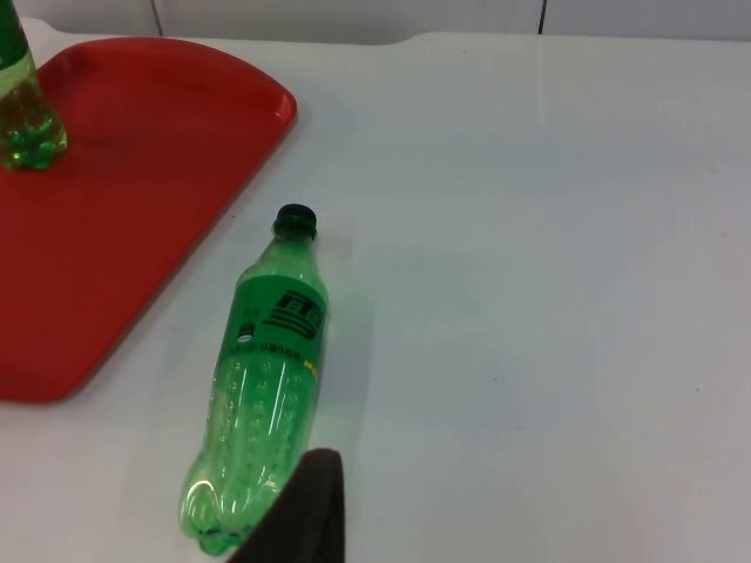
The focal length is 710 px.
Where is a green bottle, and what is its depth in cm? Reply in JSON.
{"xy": [262, 405], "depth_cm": 39.1}
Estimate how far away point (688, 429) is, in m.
0.434
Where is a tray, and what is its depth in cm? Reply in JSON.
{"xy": [173, 122], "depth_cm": 63.9}
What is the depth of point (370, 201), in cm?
57.2
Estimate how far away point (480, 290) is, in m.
0.509
